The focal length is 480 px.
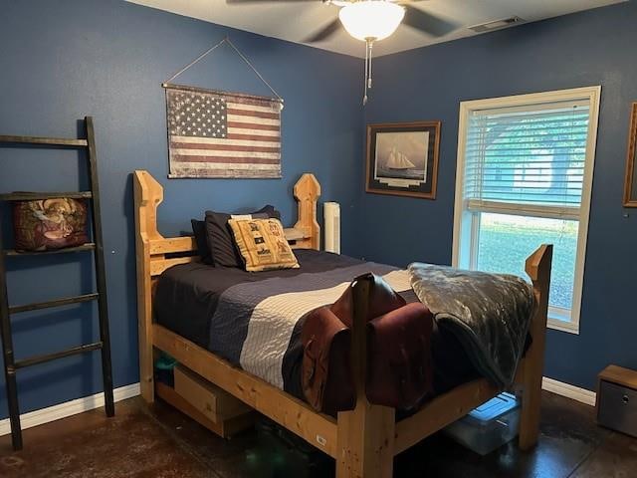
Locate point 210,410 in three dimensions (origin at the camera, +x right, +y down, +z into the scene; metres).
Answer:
(-0.57, 0.91, 2.52)

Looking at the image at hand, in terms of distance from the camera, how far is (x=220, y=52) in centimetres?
323

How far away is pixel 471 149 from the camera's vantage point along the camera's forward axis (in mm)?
3588

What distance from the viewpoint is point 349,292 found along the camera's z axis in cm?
161

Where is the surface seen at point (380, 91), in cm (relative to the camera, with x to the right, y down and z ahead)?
(54, -128, 411)

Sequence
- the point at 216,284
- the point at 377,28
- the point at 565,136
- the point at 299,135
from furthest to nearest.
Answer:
the point at 299,135 > the point at 565,136 > the point at 216,284 > the point at 377,28

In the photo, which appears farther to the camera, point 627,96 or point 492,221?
point 492,221

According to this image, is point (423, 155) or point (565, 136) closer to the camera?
point (565, 136)

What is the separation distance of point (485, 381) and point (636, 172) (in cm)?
160

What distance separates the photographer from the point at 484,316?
1997 millimetres

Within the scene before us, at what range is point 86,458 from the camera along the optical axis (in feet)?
7.86

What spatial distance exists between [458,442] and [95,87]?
2829mm

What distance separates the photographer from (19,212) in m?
2.43

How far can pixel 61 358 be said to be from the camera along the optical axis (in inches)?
109

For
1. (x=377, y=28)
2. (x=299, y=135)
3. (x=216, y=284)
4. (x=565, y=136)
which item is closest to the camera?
(x=377, y=28)

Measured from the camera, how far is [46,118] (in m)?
2.60

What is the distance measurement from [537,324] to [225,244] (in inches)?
72.1

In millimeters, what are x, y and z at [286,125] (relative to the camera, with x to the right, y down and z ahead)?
(-251, -877, 3689)

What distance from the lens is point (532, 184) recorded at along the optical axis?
10.8 ft

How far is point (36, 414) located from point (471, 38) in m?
3.73

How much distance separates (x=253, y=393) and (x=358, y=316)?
84 centimetres

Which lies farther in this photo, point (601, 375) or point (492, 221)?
point (492, 221)

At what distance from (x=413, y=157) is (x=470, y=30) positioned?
1025 mm
